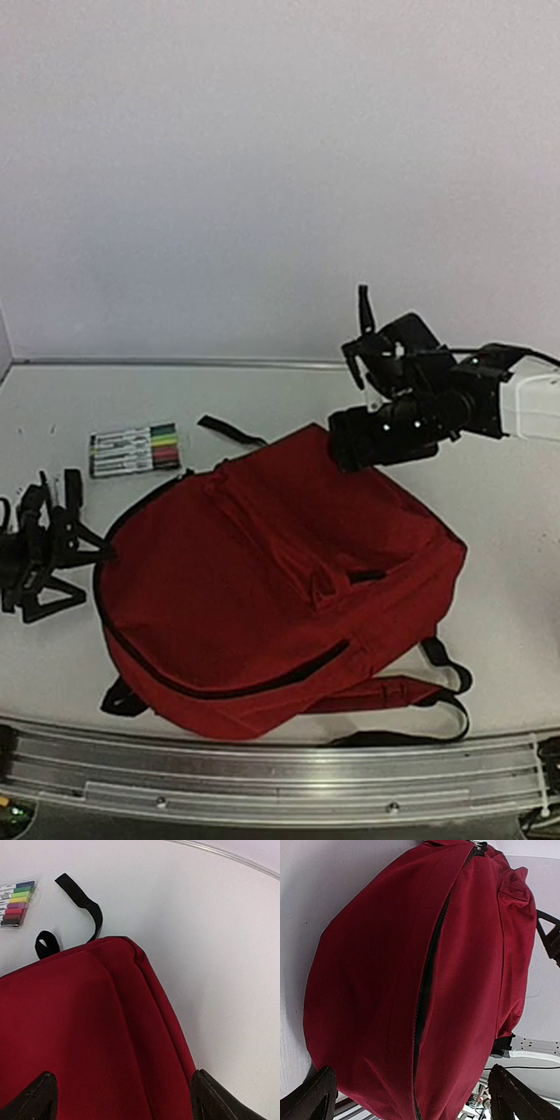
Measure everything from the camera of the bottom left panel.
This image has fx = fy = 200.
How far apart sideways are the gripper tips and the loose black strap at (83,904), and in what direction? left by 7.1 cm
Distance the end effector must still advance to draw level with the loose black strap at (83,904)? about 27.4 cm
